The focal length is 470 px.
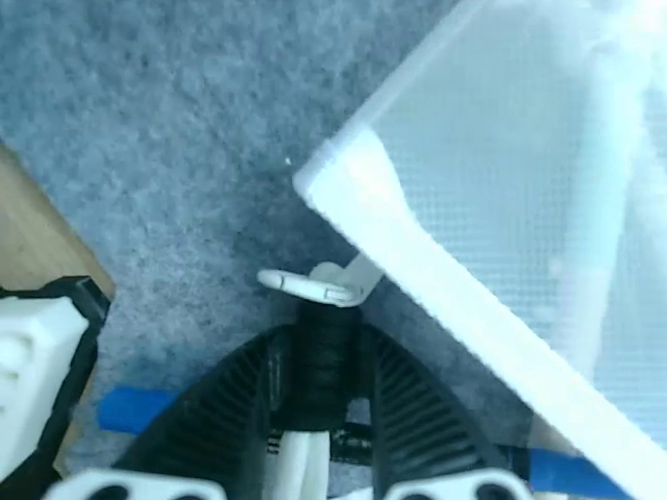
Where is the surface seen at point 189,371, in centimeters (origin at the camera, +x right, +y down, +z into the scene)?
(-4.4, 3.4, 13.2)

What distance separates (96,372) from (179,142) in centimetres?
7.0

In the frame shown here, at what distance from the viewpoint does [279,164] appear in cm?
11.7

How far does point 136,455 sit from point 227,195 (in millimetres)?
63

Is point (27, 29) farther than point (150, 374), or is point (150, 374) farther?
point (150, 374)

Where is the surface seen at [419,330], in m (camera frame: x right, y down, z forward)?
(0.020, 0.022, 0.127)

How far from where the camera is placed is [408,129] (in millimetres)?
114

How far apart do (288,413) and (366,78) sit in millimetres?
81

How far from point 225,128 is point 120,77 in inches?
1.07

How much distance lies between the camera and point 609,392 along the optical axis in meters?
0.130

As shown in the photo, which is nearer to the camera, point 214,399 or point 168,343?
point 214,399

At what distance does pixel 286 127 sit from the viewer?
0.376 feet

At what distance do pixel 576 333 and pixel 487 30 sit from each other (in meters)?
0.080

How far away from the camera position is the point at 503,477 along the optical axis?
0.077 m

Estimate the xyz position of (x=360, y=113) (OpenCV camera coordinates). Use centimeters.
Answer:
(0.3, -3.3, 11.3)

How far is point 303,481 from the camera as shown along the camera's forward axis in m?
0.106

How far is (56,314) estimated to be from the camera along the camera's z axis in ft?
0.394

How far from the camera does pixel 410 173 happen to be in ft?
0.382

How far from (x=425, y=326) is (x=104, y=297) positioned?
0.288 feet

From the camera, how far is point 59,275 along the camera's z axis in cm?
13.0
